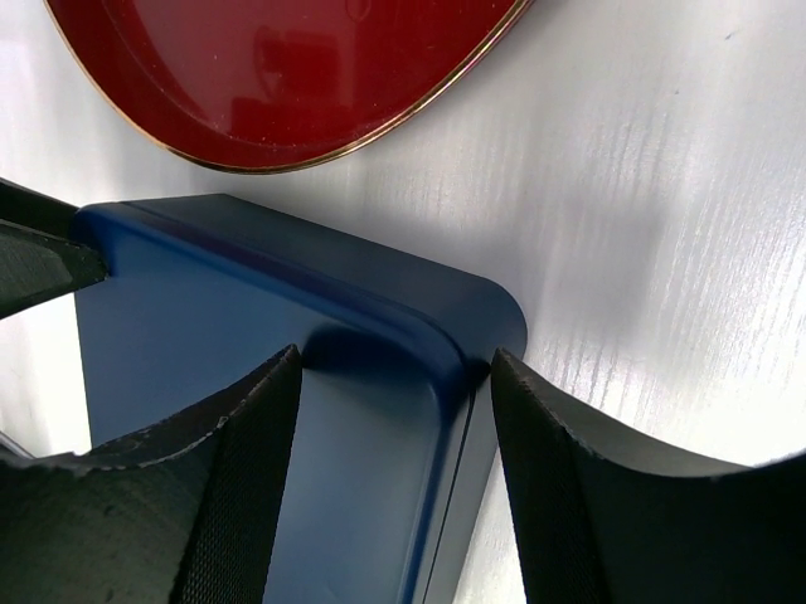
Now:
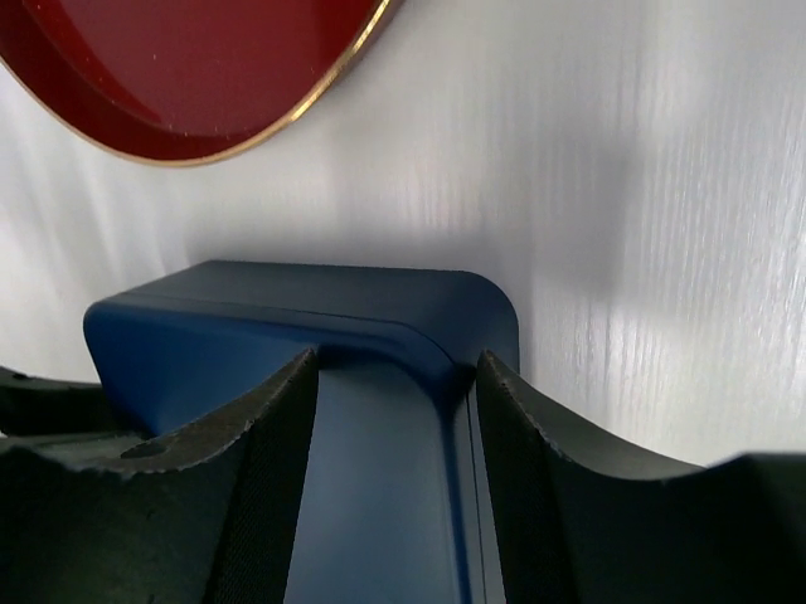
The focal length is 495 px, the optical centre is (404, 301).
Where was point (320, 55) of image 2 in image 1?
[384, 96]
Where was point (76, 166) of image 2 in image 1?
[106, 141]
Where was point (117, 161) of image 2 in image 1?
[151, 146]
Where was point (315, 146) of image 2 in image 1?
[359, 178]
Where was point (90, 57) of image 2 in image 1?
[147, 42]
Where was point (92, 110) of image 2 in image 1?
[139, 93]
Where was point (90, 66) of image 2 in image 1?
[145, 50]
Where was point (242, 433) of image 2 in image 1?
on the gripper
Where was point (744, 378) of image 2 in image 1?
hidden
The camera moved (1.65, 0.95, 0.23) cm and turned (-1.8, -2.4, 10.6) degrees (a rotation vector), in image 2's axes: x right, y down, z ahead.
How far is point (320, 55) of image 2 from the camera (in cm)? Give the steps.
Match in image 1: (384, 96)
Lens distortion: small
With the camera's turn undone = (384, 96) rotated by (1.8, 2.4, -10.6) degrees = (365, 84)
Shift in x = 365 - 320 = 45 px
Pixels from centre = 365 - 404 = -39 px
Depth = (focal length · move right - pixels from centre · move ahead) / shift = (495 · 1.65 - (-39) · 0.23) / 45 = (816.75 - (-8.97)) / 45 = 825.72 / 45 = 18.3 cm
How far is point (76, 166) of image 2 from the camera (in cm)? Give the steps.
Match in image 1: (106, 141)
Lens distortion: small
With the camera's turn undone = (106, 141) rotated by (1.8, 2.4, -10.6) degrees = (106, 183)
Shift in x = 106 - 76 = 30 px
Pixels from centre = 106 - 404 = -298 px
Depth = (focal length · move right - pixels from centre · move ahead) / shift = (495 · 1.65 - (-298) · 0.23) / 30 = (816.75 - (-68.54)) / 30 = 885.29 / 30 = 29.5 cm
